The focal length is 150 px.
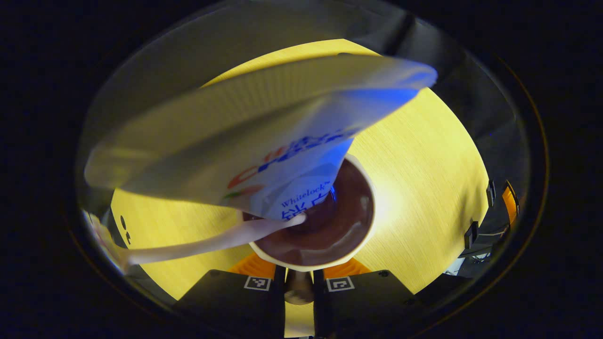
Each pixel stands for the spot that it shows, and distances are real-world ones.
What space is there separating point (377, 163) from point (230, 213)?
240 mm

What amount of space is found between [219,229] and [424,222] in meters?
0.357

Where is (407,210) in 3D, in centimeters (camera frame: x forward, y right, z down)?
(20.4, 18.1, 7.2)

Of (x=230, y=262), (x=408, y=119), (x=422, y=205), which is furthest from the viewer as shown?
(x=408, y=119)

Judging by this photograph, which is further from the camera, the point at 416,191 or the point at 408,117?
the point at 408,117

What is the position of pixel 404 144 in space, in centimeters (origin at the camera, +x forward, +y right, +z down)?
(23.1, 19.4, -6.2)

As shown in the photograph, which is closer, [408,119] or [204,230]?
[204,230]

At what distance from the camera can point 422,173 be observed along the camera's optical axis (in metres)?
0.217

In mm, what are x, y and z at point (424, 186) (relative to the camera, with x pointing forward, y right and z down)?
(212, 231, 27)

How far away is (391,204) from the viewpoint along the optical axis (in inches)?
8.09

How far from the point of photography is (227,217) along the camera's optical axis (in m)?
0.195

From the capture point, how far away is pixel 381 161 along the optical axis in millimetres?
219

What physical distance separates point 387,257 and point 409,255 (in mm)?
59

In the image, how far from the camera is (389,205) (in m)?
0.205

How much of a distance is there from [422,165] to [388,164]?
8.8cm

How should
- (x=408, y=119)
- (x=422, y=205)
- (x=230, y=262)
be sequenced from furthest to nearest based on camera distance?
(x=408, y=119) > (x=422, y=205) > (x=230, y=262)

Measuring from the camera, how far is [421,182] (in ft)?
0.700

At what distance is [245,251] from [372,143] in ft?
0.884

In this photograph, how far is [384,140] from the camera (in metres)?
0.228

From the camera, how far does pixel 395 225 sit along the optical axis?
0.198 meters

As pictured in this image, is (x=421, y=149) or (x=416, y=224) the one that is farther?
(x=421, y=149)

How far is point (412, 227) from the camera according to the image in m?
0.198

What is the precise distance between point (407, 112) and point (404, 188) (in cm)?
19.6
